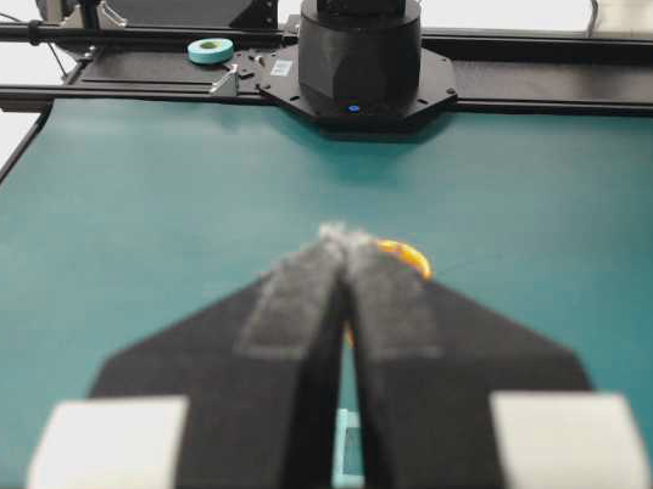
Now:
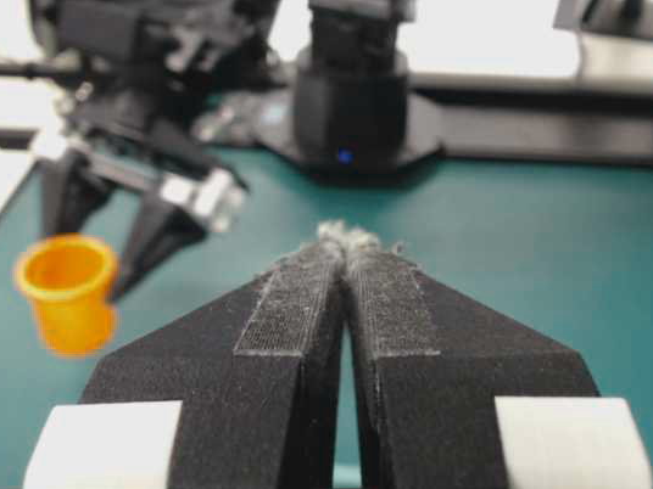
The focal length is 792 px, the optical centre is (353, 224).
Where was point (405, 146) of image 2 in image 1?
[416, 98]
